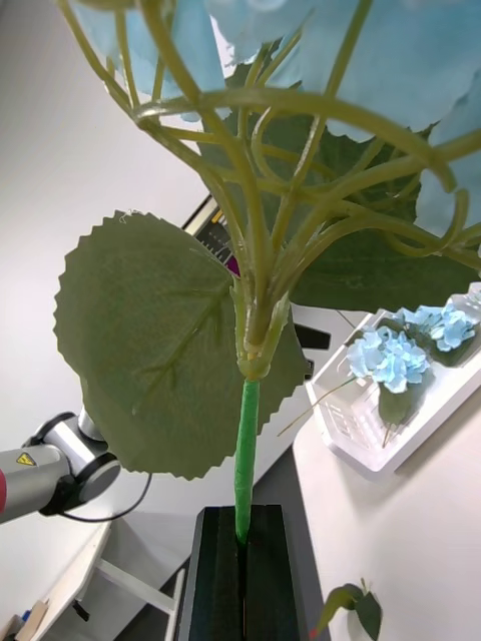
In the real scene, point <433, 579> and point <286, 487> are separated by 209.0 cm, point to point.
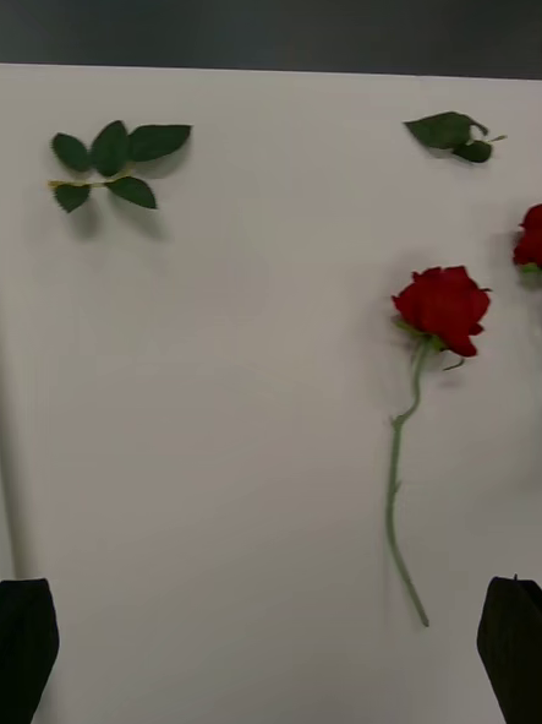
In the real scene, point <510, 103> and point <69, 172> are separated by 54.1 cm, point to point.
